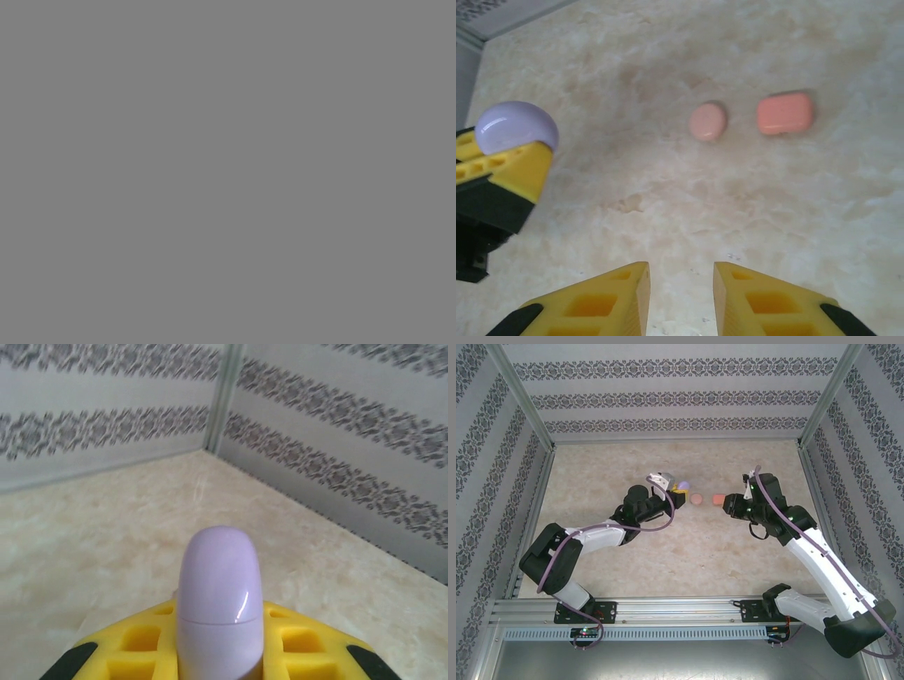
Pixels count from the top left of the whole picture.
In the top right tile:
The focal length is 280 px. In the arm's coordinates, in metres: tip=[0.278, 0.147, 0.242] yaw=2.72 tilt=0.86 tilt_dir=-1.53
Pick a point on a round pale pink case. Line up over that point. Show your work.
Round pale pink case: pixel (707, 121)
Spot straight below the gripper: (780, 259)
Gap right in the picture ≈ -0.067 m
Gap up in the picture ≈ 0.165 m
Picture right, in the arm's axes = (cos(yaw), sin(yaw)) = (cos(2.72), sin(2.72)) = (-0.912, 0.409)
Picture up, in the arm's axes = (-sin(yaw), cos(yaw)) = (-0.409, -0.912)
Move = gap right * picture right + gap up * picture up = -0.067 * (-0.912, 0.409) + 0.165 * (-0.409, -0.912) = (-0.006, -0.178) m
New position = tip + move = (0.278, 0.147) + (-0.006, -0.178) = (0.272, -0.031) m
Length of the move = sqrt((-0.006)^2 + (-0.178)^2) = 0.178 m
Lined up to begin with (within 0.02 m)? 0.178 >= 0.02, so no
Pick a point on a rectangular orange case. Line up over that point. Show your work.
Rectangular orange case: pixel (785, 112)
Spot straight below the gripper: (780, 259)
Gap right in the picture ≈ 0.024 m
Gap up in the picture ≈ 0.156 m
Picture right, in the arm's axes = (cos(yaw), sin(yaw)) = (cos(2.72), sin(2.72)) = (-0.912, 0.409)
Picture up, in the arm's axes = (-sin(yaw), cos(yaw)) = (-0.409, -0.912)
Move = gap right * picture right + gap up * picture up = 0.024 * (-0.912, 0.409) + 0.156 * (-0.409, -0.912) = (-0.086, -0.132) m
New position = tip + move = (0.278, 0.147) + (-0.086, -0.132) = (0.192, 0.015) m
Length of the move = sqrt((-0.086)^2 + (-0.132)^2) = 0.158 m
Lined up to begin with (within 0.02 m)? 0.158 >= 0.02, so no
